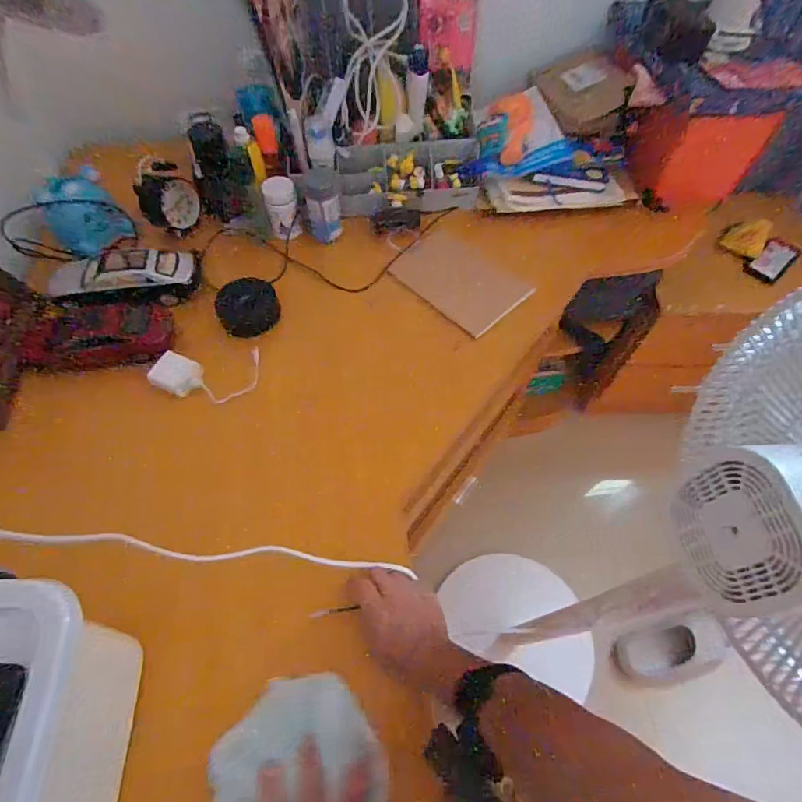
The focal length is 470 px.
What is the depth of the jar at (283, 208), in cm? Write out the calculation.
Edge pixels: (275, 175), (289, 240)
Real span: about 10.7 cm
Span in pixels = sqrt((289 - 275)^2 + (240 - 175)^2) = 66 px
Depth = focal length * real span / span in pixels = 470 * 10.7 / 66 = 76.2 cm
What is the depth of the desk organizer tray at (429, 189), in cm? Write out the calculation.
Edge pixels: (339, 191), (477, 179)
Real span: about 23.5 cm
Span in pixels = sqrt((477 - 339)^2 + (191 - 179)^2) = 139 px
Depth = focal length * real span / span in pixels = 470 * 23.5 / 139 = 79.5 cm
